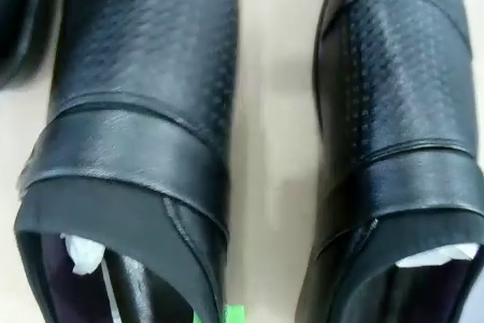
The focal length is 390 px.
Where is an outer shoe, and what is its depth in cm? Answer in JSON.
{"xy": [125, 174], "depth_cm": 9.9}
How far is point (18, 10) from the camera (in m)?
0.14
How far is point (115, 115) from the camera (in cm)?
10.5
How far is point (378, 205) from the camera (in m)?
0.13
